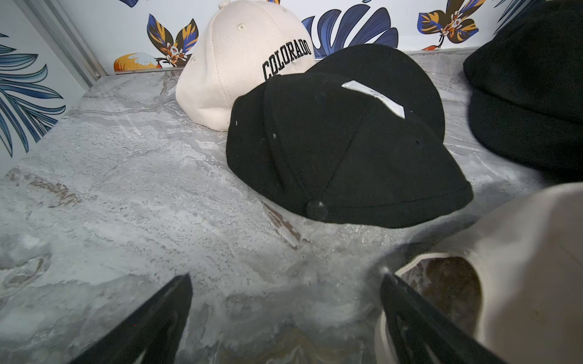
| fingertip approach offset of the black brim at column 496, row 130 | 16.1 centimeters |
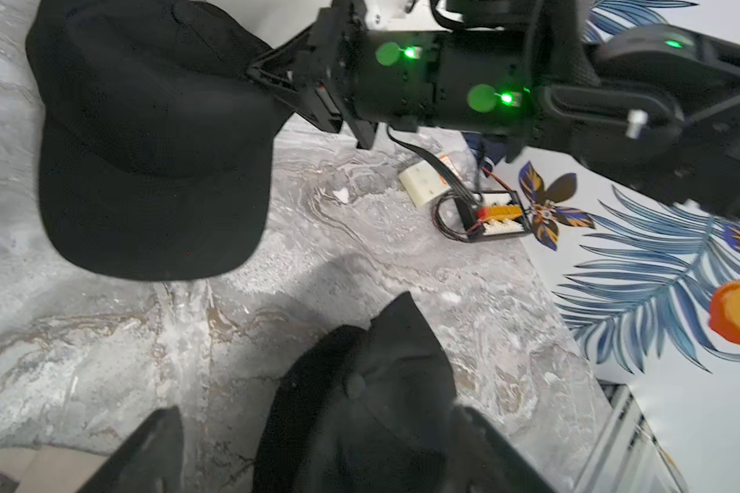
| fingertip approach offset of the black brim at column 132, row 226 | 20.9 centimeters |
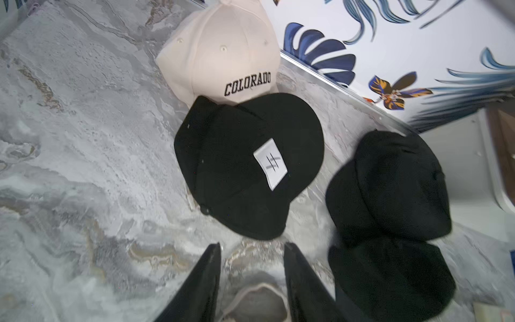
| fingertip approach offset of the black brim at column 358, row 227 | 16.8 centimeters |
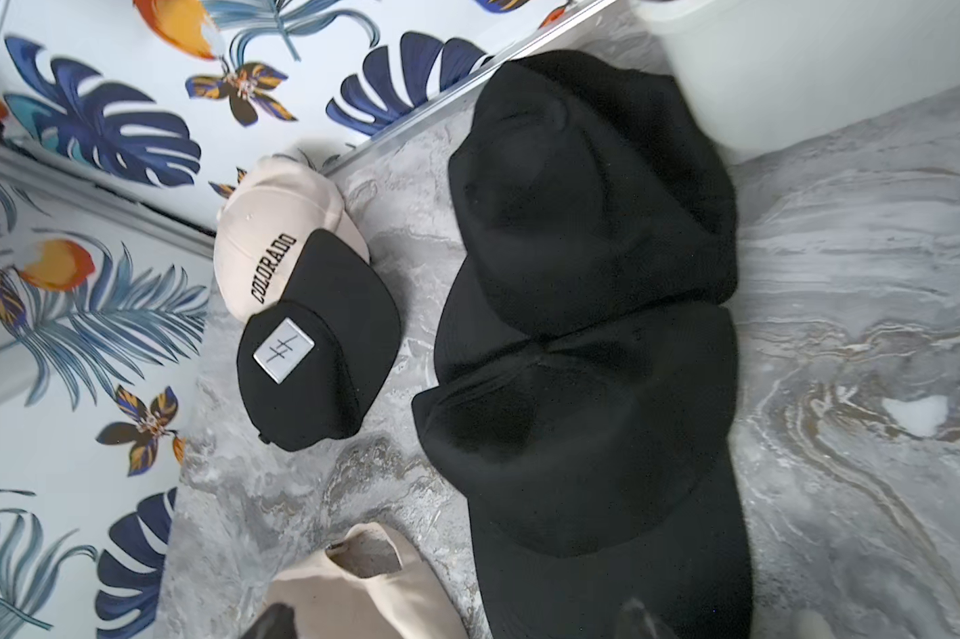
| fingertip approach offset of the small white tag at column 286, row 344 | 34.4 centimeters |
